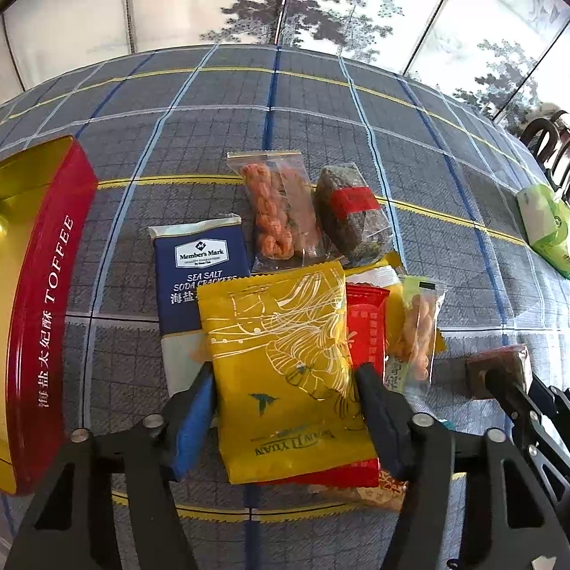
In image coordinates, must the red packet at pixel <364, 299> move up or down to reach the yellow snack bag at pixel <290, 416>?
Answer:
down
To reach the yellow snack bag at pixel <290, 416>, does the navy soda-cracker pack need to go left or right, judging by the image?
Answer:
right
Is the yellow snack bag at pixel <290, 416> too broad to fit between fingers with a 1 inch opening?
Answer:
yes
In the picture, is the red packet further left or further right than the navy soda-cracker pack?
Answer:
right
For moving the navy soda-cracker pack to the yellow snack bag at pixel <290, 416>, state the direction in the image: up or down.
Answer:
down
